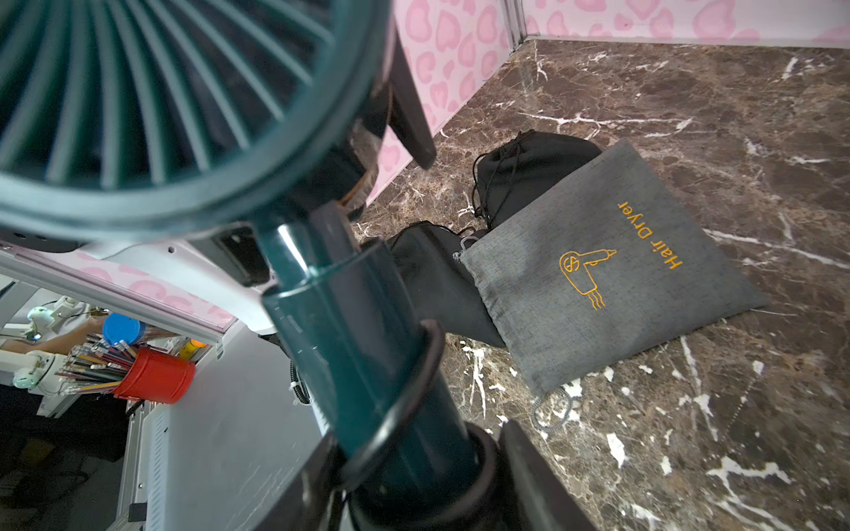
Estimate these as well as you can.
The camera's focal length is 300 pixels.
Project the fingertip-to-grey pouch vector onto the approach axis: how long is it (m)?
0.249 m.
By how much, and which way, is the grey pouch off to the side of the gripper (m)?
0.207 m right.
